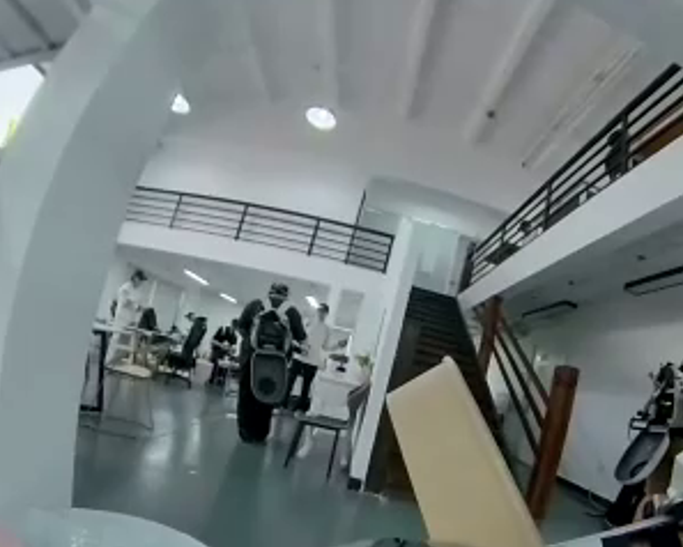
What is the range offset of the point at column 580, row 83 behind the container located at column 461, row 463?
4.11m
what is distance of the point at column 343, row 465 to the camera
2.64m
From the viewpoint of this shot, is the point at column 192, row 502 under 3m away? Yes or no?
yes
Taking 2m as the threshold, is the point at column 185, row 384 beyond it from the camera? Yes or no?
yes
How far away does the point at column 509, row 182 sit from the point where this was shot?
5.97m
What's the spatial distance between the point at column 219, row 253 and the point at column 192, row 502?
4.90m
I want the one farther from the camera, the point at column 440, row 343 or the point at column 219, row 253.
the point at column 219, row 253
